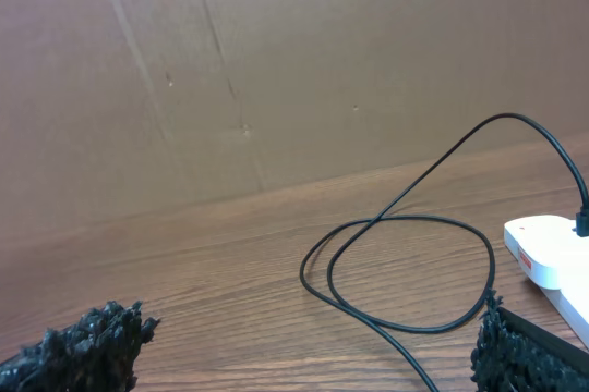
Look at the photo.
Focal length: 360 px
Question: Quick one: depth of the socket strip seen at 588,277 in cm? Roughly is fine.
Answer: roughly 27 cm

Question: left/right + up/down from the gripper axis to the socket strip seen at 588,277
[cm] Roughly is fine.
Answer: right: 21 cm, down: 10 cm

